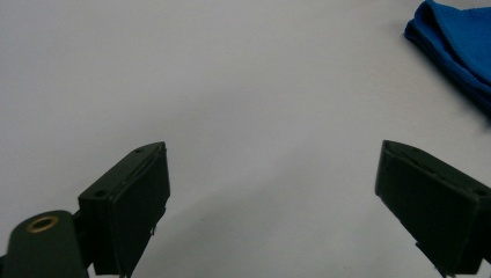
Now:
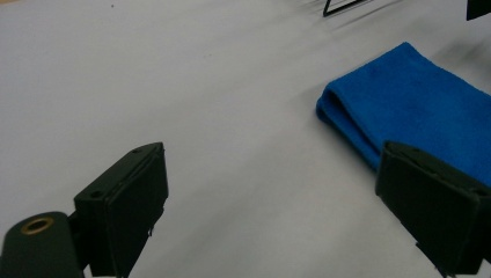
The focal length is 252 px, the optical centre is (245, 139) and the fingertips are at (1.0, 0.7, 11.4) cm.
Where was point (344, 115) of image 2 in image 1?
[437, 32]
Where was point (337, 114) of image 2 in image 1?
[429, 30]
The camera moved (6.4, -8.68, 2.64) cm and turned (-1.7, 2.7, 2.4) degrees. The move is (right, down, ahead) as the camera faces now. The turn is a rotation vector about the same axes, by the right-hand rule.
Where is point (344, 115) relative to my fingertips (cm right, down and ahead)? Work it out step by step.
Same point in image 1: (437, 32)
Lens distortion: small
Corrected for the turn = (437, 32) rotated by (1.7, -2.7, -2.4) degrees = (417, 19)
Shift in y = 19 − 115 = -96 px
Pixels from centre = 19 − 139 = -120 px
Depth = (focal length × move down − pixels from centre × move ahead) / shift = (252 × (-8.68) − (-120) × 2.64) / (-96) = (-2187.36 − (-316.8)) / (-96) = -1870.56 / (-96) = 19.5 cm
Right of the camera = (x − centre x) × depth / focal length = (344 − 245) × 19.5 / 252 = 7.7 cm
Down from the camera = (y − centre y) × depth / focal length = (115 − 139) × 19.5 / 252 = -1.9 cm
Offset = (right, down, depth) − fingertips = (7.7, -1.9, 19.5) − (1.0, 0.7, 11.4) = (6.7, -2.6, 8.1) cm
Between the fingers? no
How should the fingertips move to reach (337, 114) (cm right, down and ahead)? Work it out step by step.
Same point in image 1: (429, 30)
Lens distortion: small
Corrected for the turn = (429, 30) rotated by (1.7, -2.7, -2.4) degrees = (409, 17)
Shift in y = 17 − 114 = -97 px
Pixels from centre = 17 − 139 = -122 px
Depth = (focal length × move down − pixels from centre × move ahead) / shift = (252 × (-8.68) − (-122) × 2.64) / (-97) = (-2187.36 − (-322.08)) / (-97) = -1865.28 / (-97) = 19.2 cm
Right of the camera = (x − centre x) × depth / focal length = (337 − 245) × 19.2 / 252 = 7.0 cm
Down from the camera = (y − centre y) × depth / focal length = (114 − 139) × 19.2 / 252 = -1.9 cm
Offset = (right, down, depth) − fingertips = (7.0, -1.9, 19.2) − (1.0, 0.7, 11.4) = (6.0, -2.6, 7.8) cm
Between the fingers? no
